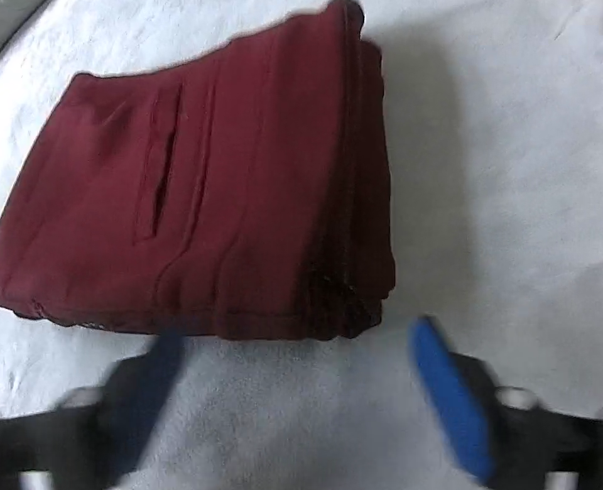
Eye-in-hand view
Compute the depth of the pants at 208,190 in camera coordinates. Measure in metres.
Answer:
0.198 metres
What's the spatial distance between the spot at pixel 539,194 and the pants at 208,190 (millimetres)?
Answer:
182 millimetres
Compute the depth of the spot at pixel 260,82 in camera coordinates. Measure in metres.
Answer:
0.200 metres
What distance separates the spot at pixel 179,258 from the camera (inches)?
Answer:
7.1 inches
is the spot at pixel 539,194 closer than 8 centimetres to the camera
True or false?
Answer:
False
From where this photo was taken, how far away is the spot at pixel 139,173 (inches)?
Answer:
9.0 inches
